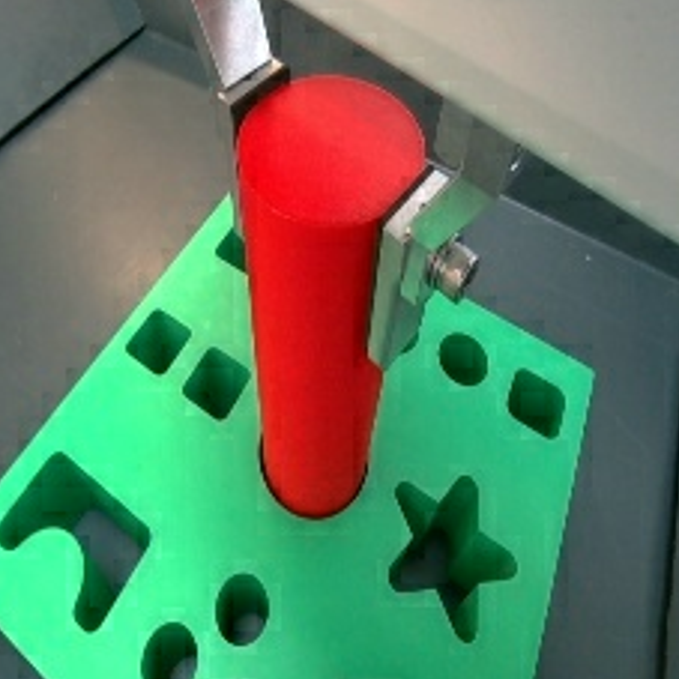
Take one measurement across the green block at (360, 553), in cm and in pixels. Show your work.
True size ≈ 23.3 cm
Edges: (48, 424), (543, 629)
Size in pixels = √((543 − 48)² + (629 − 424)²) = 536 px
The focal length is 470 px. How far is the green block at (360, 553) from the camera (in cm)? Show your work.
Depth = focal length × true size / size in pixels = 470 × 23.3 / 536 = 20.4 cm
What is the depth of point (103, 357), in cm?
24.5
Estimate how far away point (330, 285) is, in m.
0.12
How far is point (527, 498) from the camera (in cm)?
21.6
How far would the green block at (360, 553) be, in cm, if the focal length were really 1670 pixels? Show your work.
Depth = focal length × true size / size in pixels = 1670 × 23.3 / 536 = 72.6 cm
